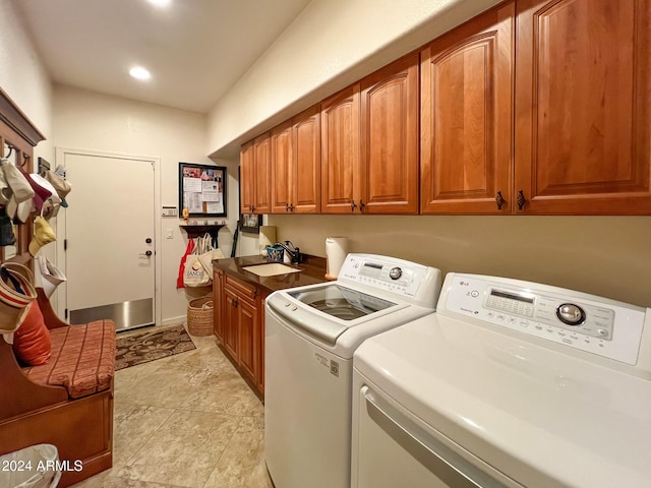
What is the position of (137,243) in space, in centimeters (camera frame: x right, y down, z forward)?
(-222, -1, 332)

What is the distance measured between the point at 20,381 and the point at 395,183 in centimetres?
206

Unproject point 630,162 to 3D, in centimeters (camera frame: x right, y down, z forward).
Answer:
(87, -23, 80)

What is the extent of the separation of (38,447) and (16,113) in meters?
1.81

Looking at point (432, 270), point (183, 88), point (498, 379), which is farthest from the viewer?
point (183, 88)

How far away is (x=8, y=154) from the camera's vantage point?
65.1 inches

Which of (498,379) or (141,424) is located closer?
(498,379)

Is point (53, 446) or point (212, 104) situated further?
point (212, 104)

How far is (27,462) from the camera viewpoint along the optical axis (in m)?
1.31

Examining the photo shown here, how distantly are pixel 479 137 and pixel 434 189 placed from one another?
264 mm

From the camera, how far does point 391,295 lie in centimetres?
140

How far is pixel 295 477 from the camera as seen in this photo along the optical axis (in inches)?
47.8

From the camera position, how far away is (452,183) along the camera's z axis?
1.21 meters

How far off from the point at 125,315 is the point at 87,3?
2.96m

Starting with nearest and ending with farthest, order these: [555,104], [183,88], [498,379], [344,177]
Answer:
[498,379], [555,104], [344,177], [183,88]

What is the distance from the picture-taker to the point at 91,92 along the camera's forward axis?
118 inches

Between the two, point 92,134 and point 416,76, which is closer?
point 416,76

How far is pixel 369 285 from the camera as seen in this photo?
1.53 metres

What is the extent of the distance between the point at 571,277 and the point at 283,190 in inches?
75.8

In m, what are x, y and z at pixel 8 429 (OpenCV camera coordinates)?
(-1.50, 0.88, 1.33)

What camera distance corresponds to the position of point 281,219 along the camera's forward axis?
3031mm

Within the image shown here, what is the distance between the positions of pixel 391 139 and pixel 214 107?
2843mm

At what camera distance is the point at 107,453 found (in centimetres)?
156
